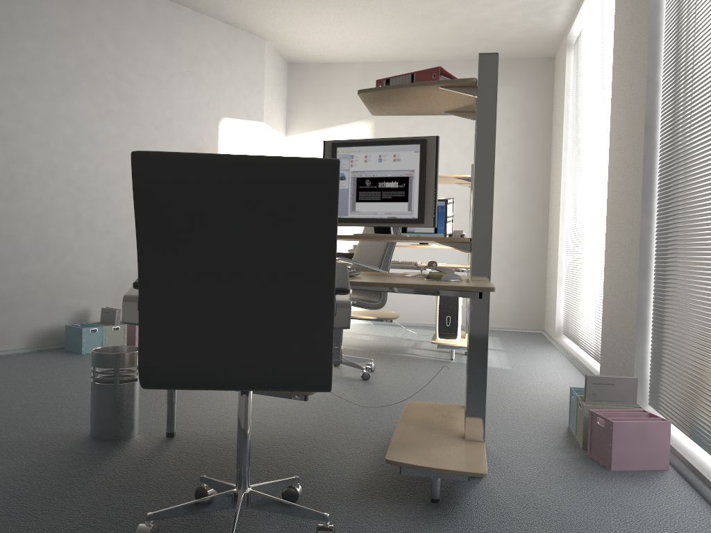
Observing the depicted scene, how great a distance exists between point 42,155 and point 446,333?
3352mm

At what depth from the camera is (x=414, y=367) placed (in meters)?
4.44

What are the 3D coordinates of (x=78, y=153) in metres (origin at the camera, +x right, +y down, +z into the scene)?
(-2.18, -0.89, 4.84)

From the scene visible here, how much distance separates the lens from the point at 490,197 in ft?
7.39

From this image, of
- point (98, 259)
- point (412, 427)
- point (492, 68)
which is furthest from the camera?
point (98, 259)

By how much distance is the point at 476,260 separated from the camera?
2.27m

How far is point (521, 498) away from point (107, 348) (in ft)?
6.04

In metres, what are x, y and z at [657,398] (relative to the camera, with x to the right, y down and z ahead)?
(1.47, 0.64, 3.00)

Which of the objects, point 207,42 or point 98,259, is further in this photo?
point 207,42

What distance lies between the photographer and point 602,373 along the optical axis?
3.90 metres

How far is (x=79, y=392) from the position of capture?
3393mm

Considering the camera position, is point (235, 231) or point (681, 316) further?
point (681, 316)

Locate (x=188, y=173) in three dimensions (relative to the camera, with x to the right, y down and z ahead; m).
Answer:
(-0.39, -0.22, 1.44)

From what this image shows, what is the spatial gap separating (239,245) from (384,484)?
114cm

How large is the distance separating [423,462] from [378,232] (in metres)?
1.05

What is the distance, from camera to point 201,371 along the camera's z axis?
1.54 meters

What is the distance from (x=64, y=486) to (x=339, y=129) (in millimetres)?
5580

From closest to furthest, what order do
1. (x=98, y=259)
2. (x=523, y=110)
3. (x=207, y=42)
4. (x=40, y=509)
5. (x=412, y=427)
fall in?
(x=40, y=509), (x=412, y=427), (x=98, y=259), (x=207, y=42), (x=523, y=110)

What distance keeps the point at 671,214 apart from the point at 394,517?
198 cm

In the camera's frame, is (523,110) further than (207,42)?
Yes

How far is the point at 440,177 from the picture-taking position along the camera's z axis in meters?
5.10

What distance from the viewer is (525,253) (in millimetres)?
6753

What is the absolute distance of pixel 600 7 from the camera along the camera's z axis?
15.2 feet
